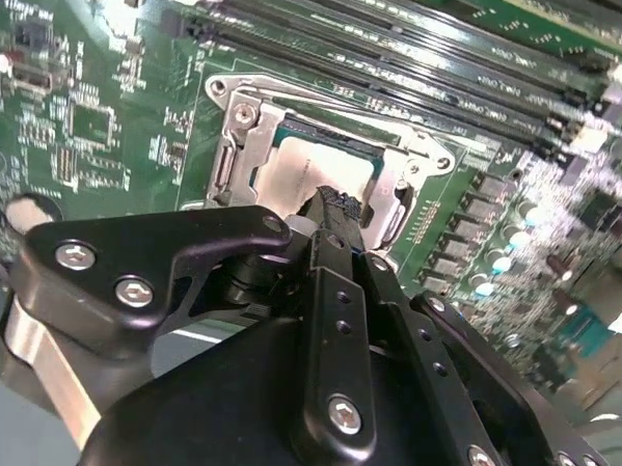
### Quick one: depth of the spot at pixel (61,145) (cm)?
16.5 cm

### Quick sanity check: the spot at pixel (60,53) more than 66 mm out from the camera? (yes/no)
Yes

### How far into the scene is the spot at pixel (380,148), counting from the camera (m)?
0.162 m

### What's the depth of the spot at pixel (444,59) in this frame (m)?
0.148 m

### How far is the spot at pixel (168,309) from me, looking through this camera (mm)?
71 mm

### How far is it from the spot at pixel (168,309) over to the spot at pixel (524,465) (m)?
0.077 m

